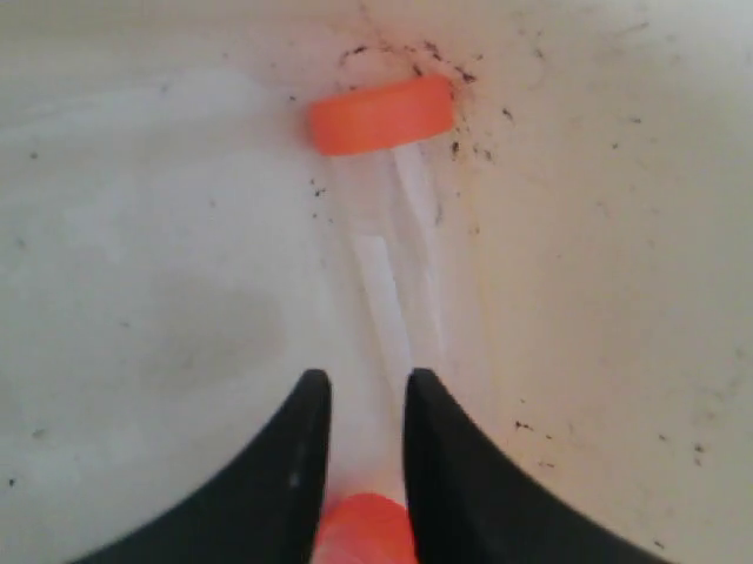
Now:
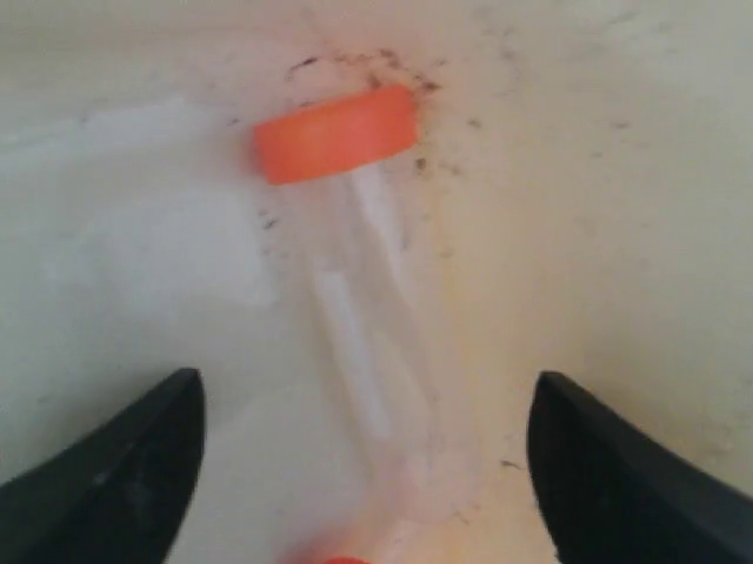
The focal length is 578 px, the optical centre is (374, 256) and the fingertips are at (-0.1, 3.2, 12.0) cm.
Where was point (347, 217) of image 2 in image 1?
[387, 190]
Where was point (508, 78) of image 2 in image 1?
[537, 74]
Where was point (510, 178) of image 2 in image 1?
[538, 162]
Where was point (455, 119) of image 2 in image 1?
[489, 108]
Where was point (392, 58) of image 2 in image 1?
[435, 50]
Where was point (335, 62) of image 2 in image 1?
[384, 52]
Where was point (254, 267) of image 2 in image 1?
[303, 227]
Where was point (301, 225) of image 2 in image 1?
[346, 192]
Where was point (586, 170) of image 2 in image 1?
[607, 158]
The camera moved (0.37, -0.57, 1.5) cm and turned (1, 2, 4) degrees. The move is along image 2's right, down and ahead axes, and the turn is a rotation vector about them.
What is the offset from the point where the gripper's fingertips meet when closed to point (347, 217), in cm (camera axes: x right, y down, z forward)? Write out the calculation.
Match in image 1: (387, 190)
Lens distortion: small
Without the rotation = (387, 190) rotated by (-1, -2, -4) degrees = (363, 200)
Parallax in y = 200 - 217 = -17 px
Pixels from centre = 200 - 256 = -56 px
Depth = (focal length * move down - pixels from centre * move ahead) / parallax = (578 * (-0.57) - (-56) * 1.5) / (-17) = (-329.46 - (-84)) / (-17) = -245.46 / (-17) = 14.4 cm
Right of the camera = (x - centre x) * depth / focal length = (347 - 374) * 14.4 / 578 = -0.7 cm
Down from the camera = (y - centre y) * depth / focal length = (217 - 256) * 14.4 / 578 = -1.0 cm
Offset = (right, down, depth) - fingertips = (-0.7, -1.0, 14.4) - (-0.1, 3.2, 12.0) = (-0.6, -4.2, 2.4) cm
Would closing now pinch that exact spot? no
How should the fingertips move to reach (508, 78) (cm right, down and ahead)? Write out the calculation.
Match in image 1: (537, 74)
Lens distortion: small
Without the rotation = (537, 74) rotated by (-1, -2, -4) degrees = (502, 77)
Parallax in x = 502 - 508 = -6 px, too small to triangulate
Depth by eye ~ 11.0 cm
Right of the camera = (x - centre x) * depth / focal length = (508 - 374) * 11.0 / 578 = 2.6 cm
Down from the camera = (y - centre y) * depth / focal length = (78 - 256) * 11.0 / 578 = -3.4 cm
Offset = (right, down, depth) - fingertips = (2.6, -3.4, 11.0) - (-0.1, 3.2, 12.0) = (2.7, -6.6, -1.0) cm
Would closing now pinch that exact spot? no
